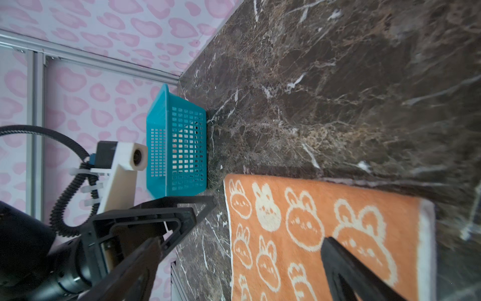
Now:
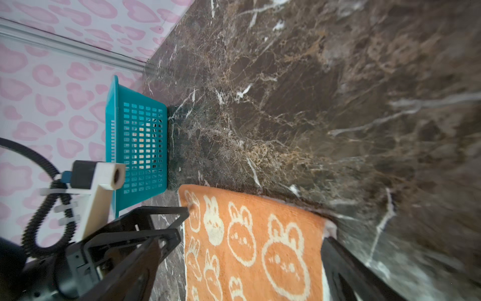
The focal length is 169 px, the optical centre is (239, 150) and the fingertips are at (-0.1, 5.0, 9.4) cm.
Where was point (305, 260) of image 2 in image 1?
[387, 246]
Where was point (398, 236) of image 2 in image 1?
out of view
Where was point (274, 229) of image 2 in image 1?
[343, 216]
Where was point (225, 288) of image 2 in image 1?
[283, 274]
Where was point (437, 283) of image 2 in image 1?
out of view
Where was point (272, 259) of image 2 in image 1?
[346, 242]
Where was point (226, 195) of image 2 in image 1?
[282, 181]
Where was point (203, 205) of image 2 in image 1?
[252, 193]
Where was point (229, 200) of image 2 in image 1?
[285, 186]
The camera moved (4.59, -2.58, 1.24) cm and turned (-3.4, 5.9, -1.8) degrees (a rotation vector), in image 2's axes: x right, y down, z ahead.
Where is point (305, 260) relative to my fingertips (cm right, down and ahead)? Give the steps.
In image 1: (387, 246)
Lens distortion: small
Without the rotation = (387, 246) rotated by (3.4, -5.9, 1.8) degrees = (352, 230)
Shift in x = 352 - 305 = 47 px
Pixels from centre = 352 - 239 = 113 px
Depth = (focal length * move right - pixels from centre * move ahead) / shift = (169 * 4.59 - 113 * 1.24) / 47 = (775.71 - 140.12) / 47 = 635.59 / 47 = 13.5 cm
Right of the camera: about 5.2 cm
Down from the camera: about 8.2 cm
Offset = (right, down, depth) - fingertips = (5.2, 8.2, 13.5) - (-0.1, 5.0, 9.4) = (5.3, 3.2, 4.1) cm
Would closing now pinch that exact spot? no
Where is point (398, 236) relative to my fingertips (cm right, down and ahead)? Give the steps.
In image 1: out of view, so can't triangulate
Depth by eye: about 9.8 cm
Right of the camera: about 9.3 cm
Down from the camera: about 4.7 cm
Offset = (right, down, depth) - fingertips = (9.3, 4.7, 9.8) - (-0.1, 5.0, 9.4) = (9.4, -0.3, 0.4) cm
Would closing now pinch that exact spot? no
